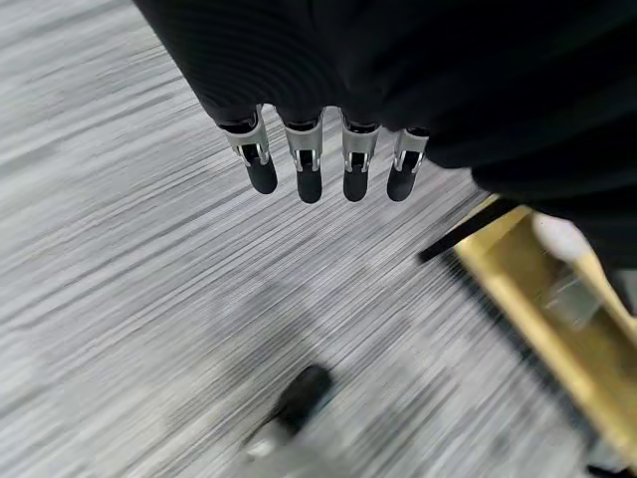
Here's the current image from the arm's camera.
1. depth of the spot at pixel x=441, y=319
62.9 cm
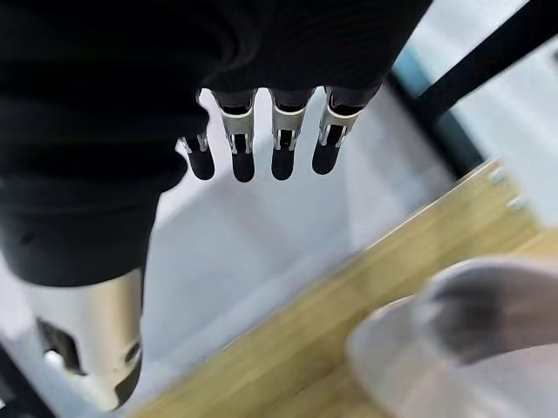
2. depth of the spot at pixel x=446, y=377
17.7 cm
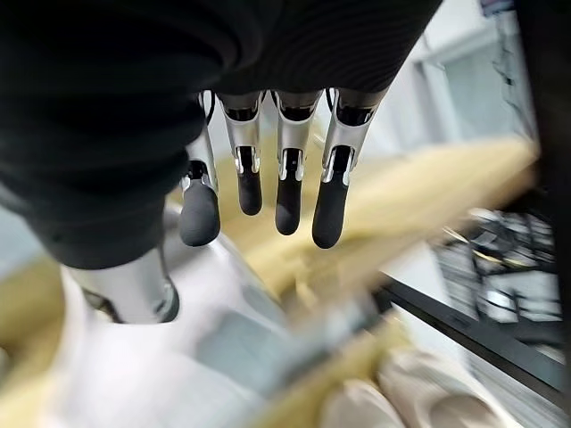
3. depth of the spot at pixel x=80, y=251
6.4 cm
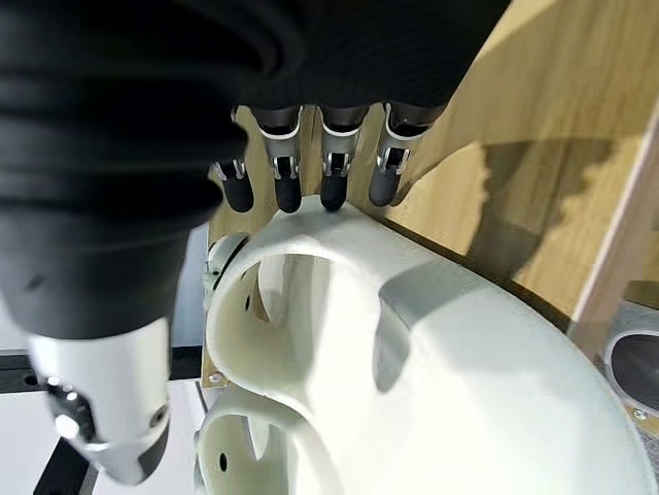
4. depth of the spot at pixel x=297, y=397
18.0 cm
